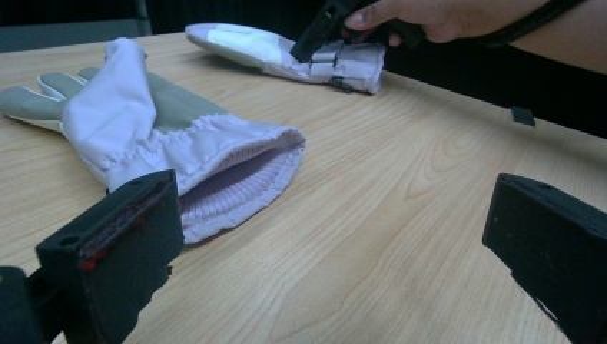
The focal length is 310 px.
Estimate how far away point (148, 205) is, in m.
0.071
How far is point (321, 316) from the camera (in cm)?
13.6
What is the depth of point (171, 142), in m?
0.180
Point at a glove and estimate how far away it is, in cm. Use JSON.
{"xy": [254, 46], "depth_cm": 36.3}
